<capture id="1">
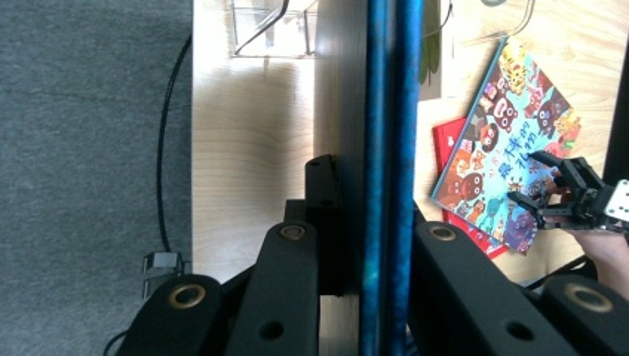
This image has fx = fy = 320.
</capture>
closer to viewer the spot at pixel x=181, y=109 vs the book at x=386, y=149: the book at x=386, y=149
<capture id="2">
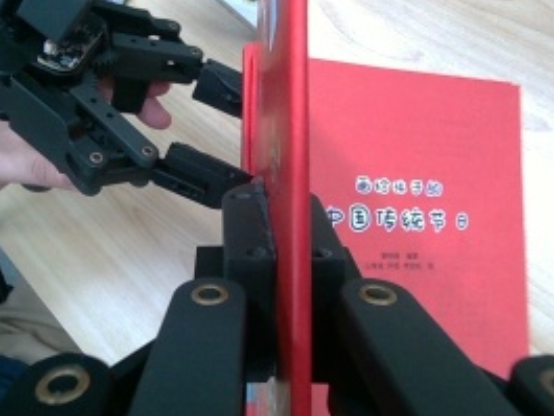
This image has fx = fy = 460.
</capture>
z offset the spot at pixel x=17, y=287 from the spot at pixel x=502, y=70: 16.5 centimetres
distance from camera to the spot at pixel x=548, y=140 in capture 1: 53.5 centimetres
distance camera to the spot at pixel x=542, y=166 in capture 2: 29.8 centimetres
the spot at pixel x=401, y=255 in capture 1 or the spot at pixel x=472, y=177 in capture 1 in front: the spot at pixel x=401, y=255 in capture 1
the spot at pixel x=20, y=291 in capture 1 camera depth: 80.6 centimetres
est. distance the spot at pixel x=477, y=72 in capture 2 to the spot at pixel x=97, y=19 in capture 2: 24.4 centimetres
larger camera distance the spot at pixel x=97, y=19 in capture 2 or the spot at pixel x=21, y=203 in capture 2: the spot at pixel x=21, y=203 in capture 2
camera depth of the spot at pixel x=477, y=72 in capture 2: 31.4 centimetres
